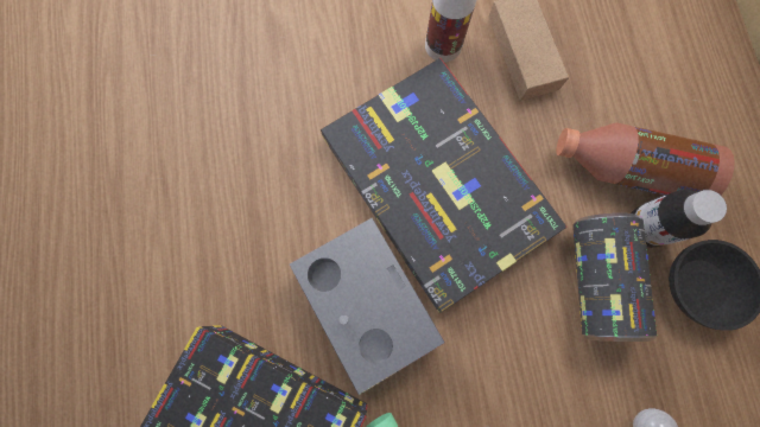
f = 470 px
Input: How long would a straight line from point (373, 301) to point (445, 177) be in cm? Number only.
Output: 15
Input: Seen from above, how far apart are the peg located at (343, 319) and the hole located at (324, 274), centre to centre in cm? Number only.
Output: 5
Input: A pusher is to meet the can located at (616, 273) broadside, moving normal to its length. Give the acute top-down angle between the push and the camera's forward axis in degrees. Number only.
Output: 90
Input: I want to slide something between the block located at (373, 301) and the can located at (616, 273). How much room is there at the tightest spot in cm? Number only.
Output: 14
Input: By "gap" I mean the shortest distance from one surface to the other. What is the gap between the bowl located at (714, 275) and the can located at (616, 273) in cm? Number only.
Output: 3
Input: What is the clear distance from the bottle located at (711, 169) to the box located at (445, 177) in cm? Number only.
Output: 4
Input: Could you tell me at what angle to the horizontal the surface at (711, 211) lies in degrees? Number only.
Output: 0
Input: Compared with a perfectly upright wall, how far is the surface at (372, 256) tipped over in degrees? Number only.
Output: 90
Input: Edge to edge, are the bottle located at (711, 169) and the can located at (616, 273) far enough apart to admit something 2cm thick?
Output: Yes
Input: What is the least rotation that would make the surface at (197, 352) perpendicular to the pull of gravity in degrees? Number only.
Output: 0
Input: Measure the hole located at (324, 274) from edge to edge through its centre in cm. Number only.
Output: 3
